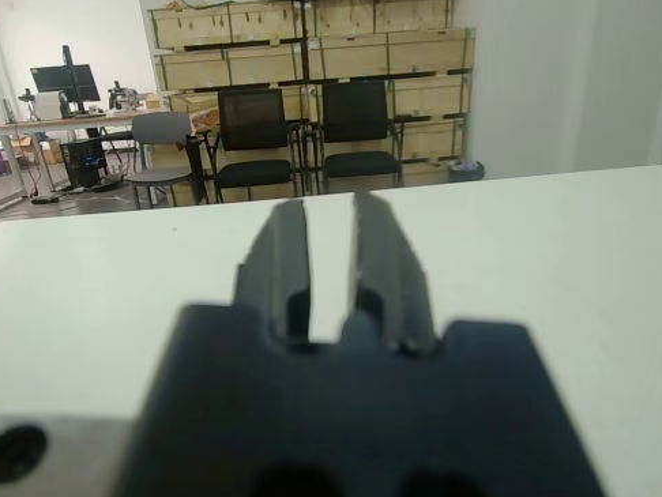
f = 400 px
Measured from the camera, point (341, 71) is 261.6 centimeters away.
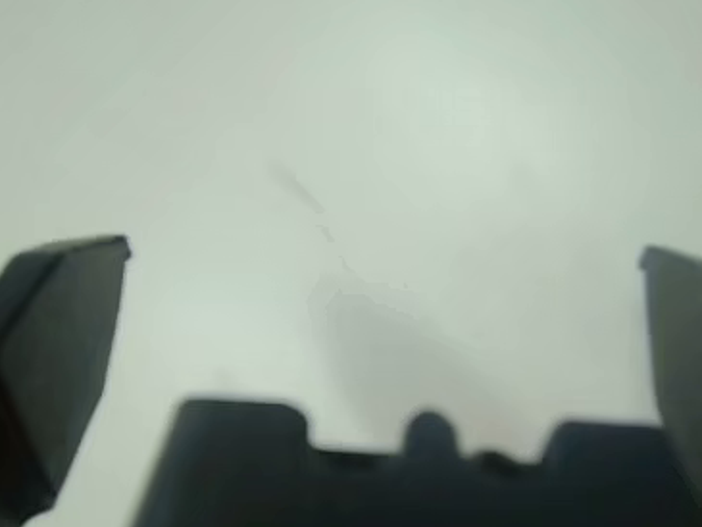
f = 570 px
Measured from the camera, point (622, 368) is 14.9 centimeters away.
